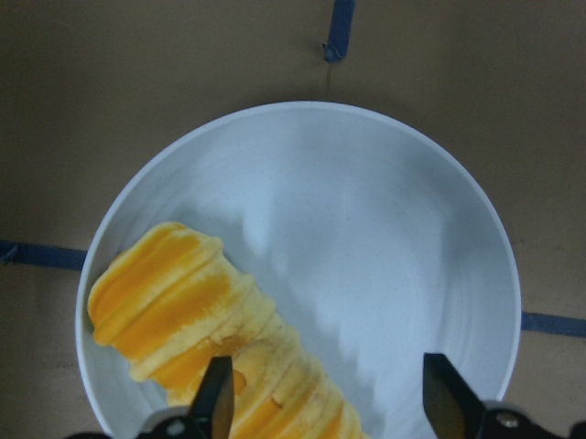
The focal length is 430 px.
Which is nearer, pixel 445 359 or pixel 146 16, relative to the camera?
pixel 445 359

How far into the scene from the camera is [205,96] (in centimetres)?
20.4

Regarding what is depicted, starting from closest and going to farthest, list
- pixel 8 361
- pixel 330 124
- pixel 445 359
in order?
pixel 445 359 < pixel 330 124 < pixel 8 361

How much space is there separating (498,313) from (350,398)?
85mm

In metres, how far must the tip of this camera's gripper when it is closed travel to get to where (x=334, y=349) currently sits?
0.058

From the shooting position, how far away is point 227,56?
0.203m

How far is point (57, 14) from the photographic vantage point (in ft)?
0.638

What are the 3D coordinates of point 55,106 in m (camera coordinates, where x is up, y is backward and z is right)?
(0.053, -0.198, -0.112)

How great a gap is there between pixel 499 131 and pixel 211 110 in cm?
14.5

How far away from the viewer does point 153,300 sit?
166 mm

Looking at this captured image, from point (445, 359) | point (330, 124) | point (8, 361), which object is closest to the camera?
point (445, 359)

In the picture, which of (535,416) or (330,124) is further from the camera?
(535,416)

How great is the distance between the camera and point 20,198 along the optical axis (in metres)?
0.201

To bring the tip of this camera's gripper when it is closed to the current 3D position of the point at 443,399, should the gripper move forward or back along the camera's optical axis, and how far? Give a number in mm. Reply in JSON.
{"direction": "back", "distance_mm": 30}

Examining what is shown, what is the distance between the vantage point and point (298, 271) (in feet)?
0.692

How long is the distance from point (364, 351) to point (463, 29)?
169 mm

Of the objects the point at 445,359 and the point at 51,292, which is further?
the point at 51,292

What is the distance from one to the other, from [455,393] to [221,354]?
0.290ft

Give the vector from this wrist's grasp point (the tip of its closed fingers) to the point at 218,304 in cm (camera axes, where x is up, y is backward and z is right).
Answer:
(2.4, -1.1, -4.3)

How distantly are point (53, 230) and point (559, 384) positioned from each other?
277 millimetres

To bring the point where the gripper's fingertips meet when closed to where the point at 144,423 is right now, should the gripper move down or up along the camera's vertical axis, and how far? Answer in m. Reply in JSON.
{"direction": "down", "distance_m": 0.029}

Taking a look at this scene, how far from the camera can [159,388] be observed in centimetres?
20.3

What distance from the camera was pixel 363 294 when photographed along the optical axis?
0.705 feet

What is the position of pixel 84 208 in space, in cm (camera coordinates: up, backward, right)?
(0.6, -20.4, -10.1)

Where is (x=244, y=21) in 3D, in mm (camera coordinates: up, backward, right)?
(94, -202, -24)

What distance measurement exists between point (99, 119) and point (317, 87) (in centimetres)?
10.5

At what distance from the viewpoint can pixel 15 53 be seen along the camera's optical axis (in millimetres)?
195
